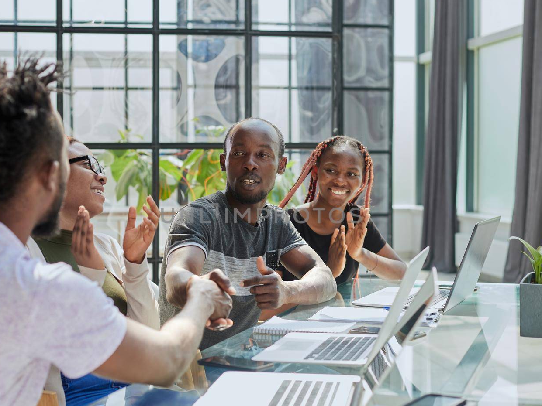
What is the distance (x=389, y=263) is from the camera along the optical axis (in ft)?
8.59

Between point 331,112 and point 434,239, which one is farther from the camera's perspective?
point 434,239

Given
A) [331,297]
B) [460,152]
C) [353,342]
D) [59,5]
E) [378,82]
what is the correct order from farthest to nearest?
[460,152]
[378,82]
[59,5]
[331,297]
[353,342]

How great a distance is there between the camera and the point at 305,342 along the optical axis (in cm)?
146

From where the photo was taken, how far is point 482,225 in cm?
184

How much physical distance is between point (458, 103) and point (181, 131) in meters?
3.27

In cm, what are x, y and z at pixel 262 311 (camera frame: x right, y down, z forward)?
(-3, 34, 202)

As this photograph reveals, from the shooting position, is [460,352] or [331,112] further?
[331,112]

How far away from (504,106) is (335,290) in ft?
14.5

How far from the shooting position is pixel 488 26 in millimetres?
6113

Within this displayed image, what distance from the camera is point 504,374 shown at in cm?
131

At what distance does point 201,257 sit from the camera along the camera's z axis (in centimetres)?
186

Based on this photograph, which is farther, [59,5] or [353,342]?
[59,5]

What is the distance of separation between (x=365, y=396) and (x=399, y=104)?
6307mm

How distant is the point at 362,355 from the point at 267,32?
307 cm

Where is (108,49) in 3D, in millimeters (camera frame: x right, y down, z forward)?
(-977, -924, 3935)

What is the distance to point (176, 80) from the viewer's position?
13.1 ft

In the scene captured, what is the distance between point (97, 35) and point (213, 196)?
2.25 meters

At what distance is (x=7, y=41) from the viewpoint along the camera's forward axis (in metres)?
3.81

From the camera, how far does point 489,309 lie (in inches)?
78.0

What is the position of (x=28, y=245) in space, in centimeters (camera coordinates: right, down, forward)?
(-64, 11, 171)

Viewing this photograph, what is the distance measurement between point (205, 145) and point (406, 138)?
3.76 metres

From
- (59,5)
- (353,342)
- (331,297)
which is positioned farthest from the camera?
(59,5)
